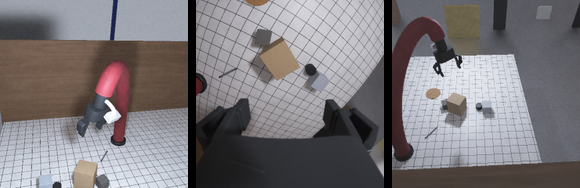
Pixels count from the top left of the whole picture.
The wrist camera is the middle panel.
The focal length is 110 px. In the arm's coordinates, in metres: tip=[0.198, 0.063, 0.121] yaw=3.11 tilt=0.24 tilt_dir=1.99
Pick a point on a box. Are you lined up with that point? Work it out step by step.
Box: pixel (279, 58)
Going straight down, the gripper lands at: (279, 59)
Error right in the picture ≈ -0.001 m
Error up in the picture ≈ 0.000 m
Picture right, in the arm's axes = (cos(yaw), sin(yaw)) = (cos(3.11), sin(3.11)) = (-1.000, 0.032)
Picture up, in the arm's axes = (-sin(yaw), cos(yaw)) = (-0.032, -1.000)
Move = error right × picture right + error up × picture up = -0.001 × (-1.000, 0.032) + 0.000 × (-0.032, -1.000) = (0.001, 0.000) m
Target = tip + move = (0.198, 0.063) + (0.001, 0.000) = (0.199, 0.063) m
Distance to move = √(0.001² + 0.000²) = 0.001 m
Lined up (within 0.02 m)? 0.001 < 0.02, so yes
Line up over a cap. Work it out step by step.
Cap: pixel (310, 69)
Going straight down, the gripper lands at: (279, 59)
Error right in the picture ≈ 0.108 m
Error up in the picture ≈ -0.061 m
Picture right, in the arm's axes = (cos(yaw), sin(yaw)) = (cos(3.11), sin(3.11)) = (-1.000, 0.032)
Picture up, in the arm's axes = (-sin(yaw), cos(yaw)) = (-0.032, -1.000)
Move = error right × picture right + error up × picture up = 0.108 × (-1.000, 0.032) + (-0.061) × (-0.032, -1.000) = (-0.106, 0.064) m
Target = tip + move = (0.198, 0.063) + (-0.106, 0.064) = (0.092, 0.127) m
Distance to move = √((-0.106)² + 0.064²) = 0.124 m
Lined up already (within 0.02 m)? 0.124 ≥ 0.02, so no
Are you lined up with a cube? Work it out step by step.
Cube: pixel (263, 37)
Going straight down, the gripper lands at: (279, 59)
Error right in the picture ≈ -0.045 m
Error up in the picture ≈ 0.052 m
Picture right, in the arm's axes = (cos(yaw), sin(yaw)) = (cos(3.11), sin(3.11)) = (-1.000, 0.032)
Picture up, in the arm's axes = (-sin(yaw), cos(yaw)) = (-0.032, -1.000)
Move = error right × picture right + error up × picture up = -0.045 × (-1.000, 0.032) + 0.052 × (-0.032, -1.000) = (0.043, -0.053) m
Target = tip + move = (0.198, 0.063) + (0.043, -0.053) = (0.241, 0.010) m
Distance to move = √(0.043² + (-0.053)²) = 0.068 m
Lined up (within 0.02 m)? 0.068 ≥ 0.02, so no
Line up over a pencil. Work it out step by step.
Pencil: pixel (227, 72)
Going straight down, the gripper lands at: (279, 59)
Error right in the picture ≈ -0.189 m
Error up in the picture ≈ -0.067 m
Picture right, in the arm's axes = (cos(yaw), sin(yaw)) = (cos(3.11), sin(3.11)) = (-1.000, 0.032)
Picture up, in the arm's axes = (-sin(yaw), cos(yaw)) = (-0.032, -1.000)
Move = error right × picture right + error up × picture up = -0.189 × (-1.000, 0.032) + (-0.067) × (-0.032, -1.000) = (0.191, 0.061) m
Target = tip + move = (0.198, 0.063) + (0.191, 0.061) = (0.389, 0.124) m
Distance to move = √(0.191² + 0.061²) = 0.201 m
Lined up already (within 0.02 m)? 0.201 ≥ 0.02, so no
